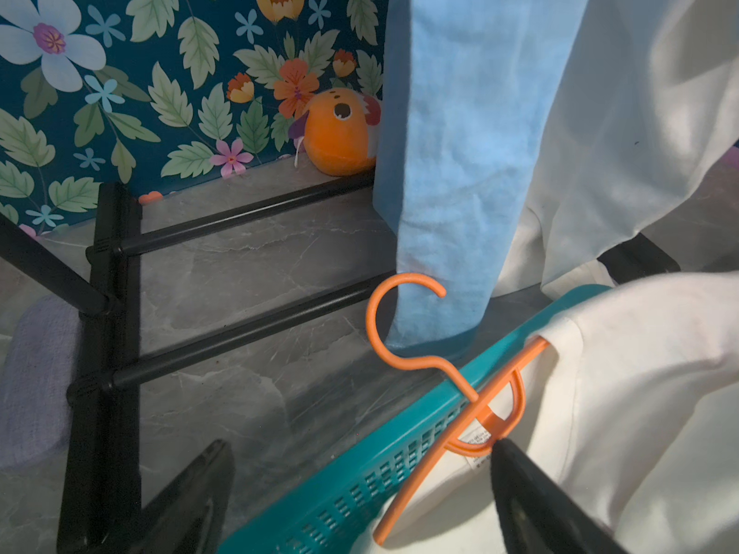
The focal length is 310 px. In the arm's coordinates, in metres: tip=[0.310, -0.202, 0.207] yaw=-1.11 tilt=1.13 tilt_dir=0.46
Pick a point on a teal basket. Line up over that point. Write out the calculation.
Teal basket: pixel (370, 460)
Where the gripper would land: (367, 492)
Gap right in the picture ~ 0.001 m
Gap up in the picture ~ 0.012 m
Picture right, in the arm's axes = (cos(yaw), sin(yaw)) = (cos(-1.11), sin(-1.11)) = (0.445, -0.896)
Picture up, in the arm's axes = (-sin(yaw), cos(yaw)) = (0.896, 0.445)
Move = gap right * picture right + gap up * picture up = 0.001 * (0.445, -0.896) + 0.012 * (0.896, 0.445) = (0.011, 0.004) m
Target = tip + move = (0.310, -0.202) + (0.011, 0.004) = (0.321, -0.198) m
Distance to move = sqrt(0.011**2 + 0.004**2) = 0.012 m
Already lined up (within 0.02 m)? 0.012 < 0.02, so yes
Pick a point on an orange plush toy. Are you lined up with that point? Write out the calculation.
Orange plush toy: pixel (341, 129)
Where the gripper would land: (367, 492)
Gap right in the picture ~ -0.033 m
Gap up in the picture ~ 0.358 m
Picture right, in the arm's axes = (cos(yaw), sin(yaw)) = (cos(-1.11), sin(-1.11)) = (0.445, -0.896)
Picture up, in the arm's axes = (-sin(yaw), cos(yaw)) = (0.896, 0.445)
Move = gap right * picture right + gap up * picture up = -0.033 * (0.445, -0.896) + 0.358 * (0.896, 0.445) = (0.306, 0.189) m
Target = tip + move = (0.310, -0.202) + (0.306, 0.189) = (0.616, -0.013) m
Distance to move = sqrt(0.306**2 + 0.189**2) = 0.360 m
Lined up (within 0.02 m)? 0.360 >= 0.02, so no
